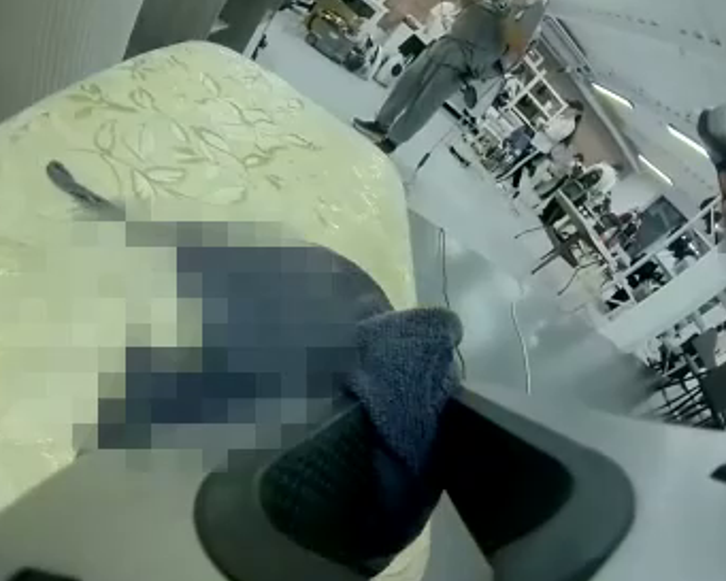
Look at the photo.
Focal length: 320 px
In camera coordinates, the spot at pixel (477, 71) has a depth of 1.580 metres.
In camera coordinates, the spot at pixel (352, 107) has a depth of 2.388 metres.
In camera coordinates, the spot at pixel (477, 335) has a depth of 1.066 metres.
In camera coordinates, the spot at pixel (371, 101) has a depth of 2.801 metres.
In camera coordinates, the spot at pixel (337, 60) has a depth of 2.783 metres.
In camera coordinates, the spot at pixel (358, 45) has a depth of 2.763 metres.
